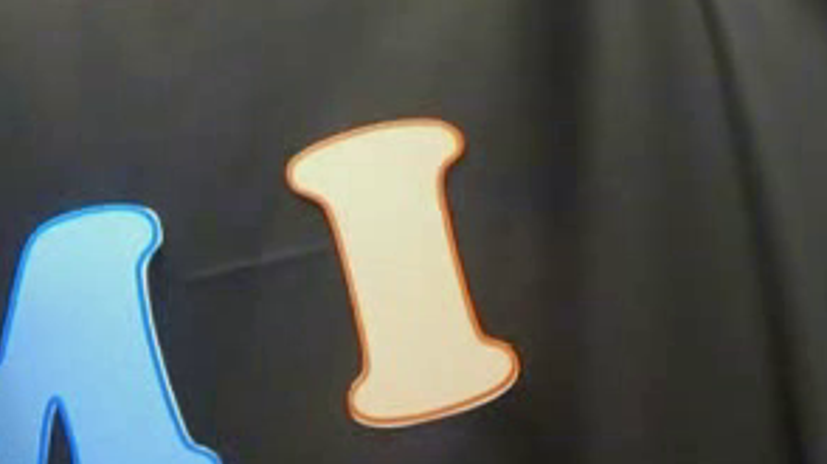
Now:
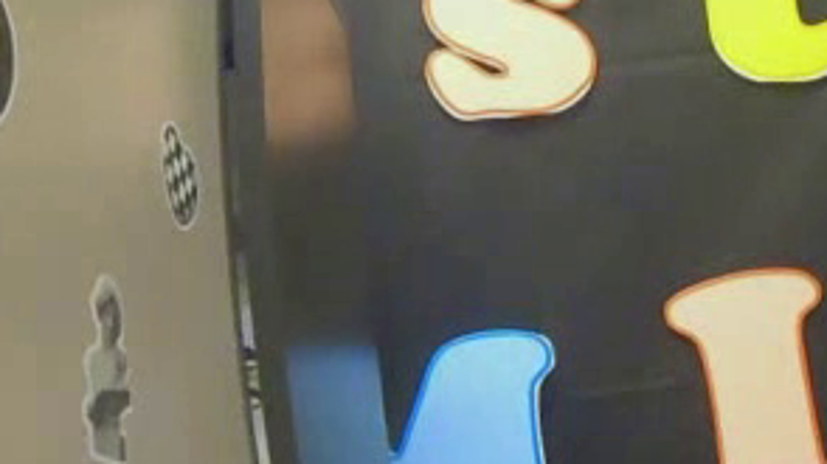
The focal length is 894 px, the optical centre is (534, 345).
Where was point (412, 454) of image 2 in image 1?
[10, 356]
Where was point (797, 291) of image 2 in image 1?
[436, 143]
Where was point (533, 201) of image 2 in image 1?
[139, 63]
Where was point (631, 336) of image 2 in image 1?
[248, 202]
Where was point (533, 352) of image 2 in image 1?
[138, 228]
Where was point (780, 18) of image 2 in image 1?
out of view
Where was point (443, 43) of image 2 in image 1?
out of view
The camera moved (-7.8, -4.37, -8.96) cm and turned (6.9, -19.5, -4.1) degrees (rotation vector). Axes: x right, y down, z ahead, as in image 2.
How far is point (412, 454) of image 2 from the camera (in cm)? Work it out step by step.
Match in image 1: (10, 356)
Lens distortion: too large to triangulate
Estimated depth ≈ 89.3 cm
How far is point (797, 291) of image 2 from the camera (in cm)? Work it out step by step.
Match in image 1: (436, 143)
Lens distortion: too large to triangulate
Estimated depth ≈ 93.2 cm
